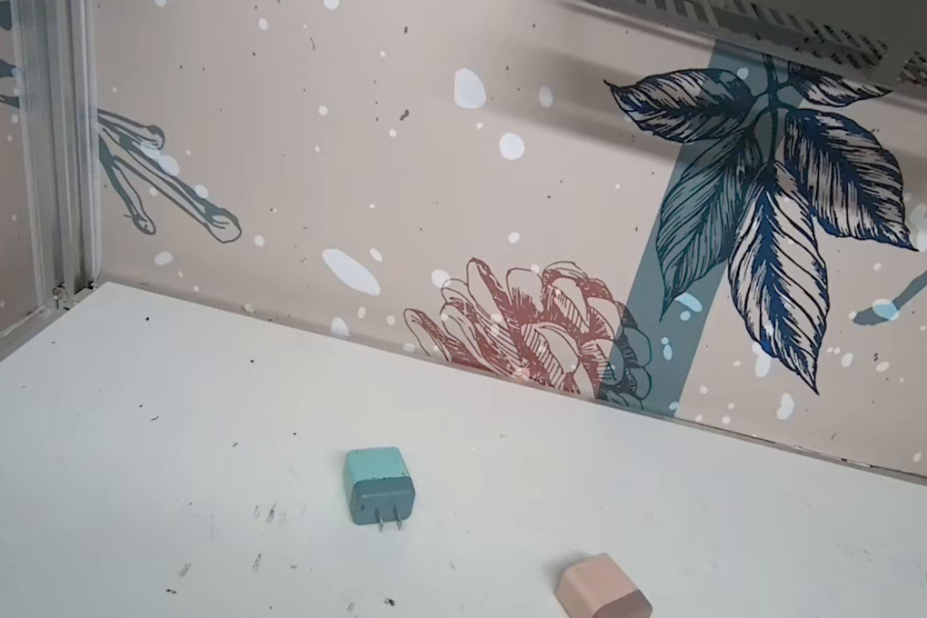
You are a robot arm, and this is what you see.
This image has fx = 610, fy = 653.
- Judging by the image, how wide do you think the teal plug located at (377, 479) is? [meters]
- Close to 0.045 meters.
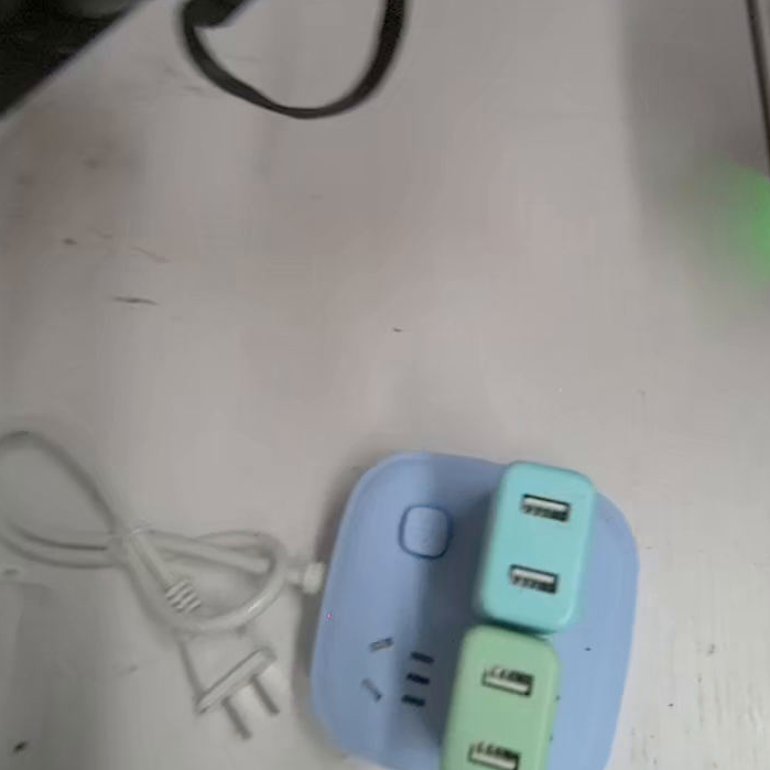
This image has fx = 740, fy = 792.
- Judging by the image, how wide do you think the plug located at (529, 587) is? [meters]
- Close to 0.026 meters.
